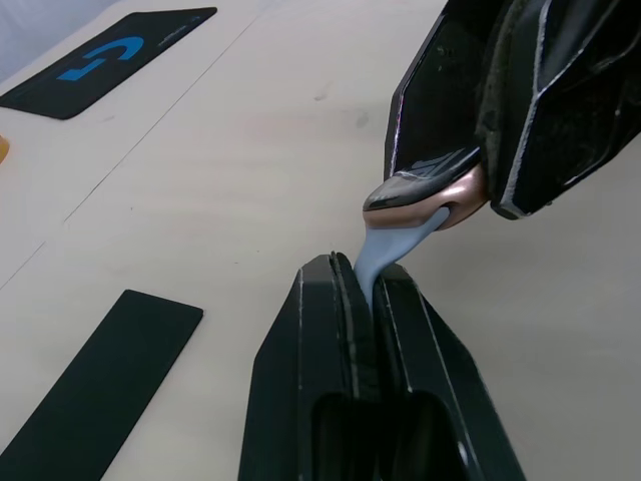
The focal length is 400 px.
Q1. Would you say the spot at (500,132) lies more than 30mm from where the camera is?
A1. yes

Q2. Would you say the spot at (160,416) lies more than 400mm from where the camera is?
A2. no

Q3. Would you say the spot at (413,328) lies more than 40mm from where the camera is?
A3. yes

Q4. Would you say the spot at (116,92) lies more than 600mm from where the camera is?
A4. no

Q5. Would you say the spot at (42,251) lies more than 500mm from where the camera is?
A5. no

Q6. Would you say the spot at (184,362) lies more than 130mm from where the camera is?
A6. yes

